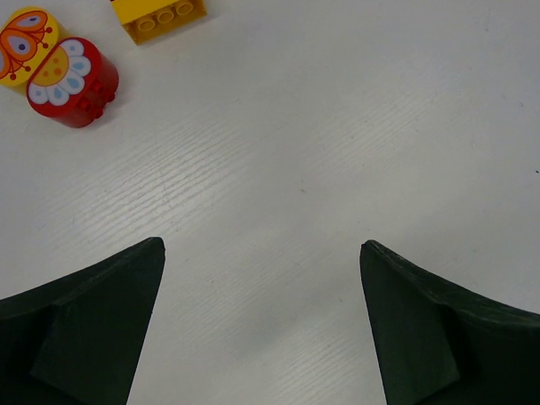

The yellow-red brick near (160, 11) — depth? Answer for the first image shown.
About 10.3 inches from the camera.

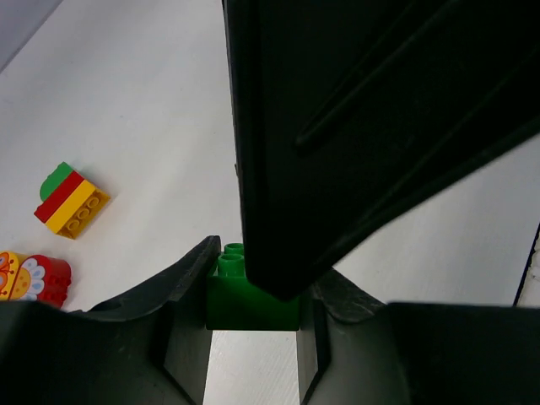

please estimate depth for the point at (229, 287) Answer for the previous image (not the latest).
10.8 inches or so.

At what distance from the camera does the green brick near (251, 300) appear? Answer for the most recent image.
It's roughly 4.3 inches from the lens.

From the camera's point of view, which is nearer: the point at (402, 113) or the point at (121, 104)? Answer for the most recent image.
Should be the point at (402, 113).

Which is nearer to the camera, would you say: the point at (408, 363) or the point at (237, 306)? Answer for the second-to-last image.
Pretty sure it's the point at (408, 363).

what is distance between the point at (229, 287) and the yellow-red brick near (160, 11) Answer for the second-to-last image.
Looks like 8.5 inches.

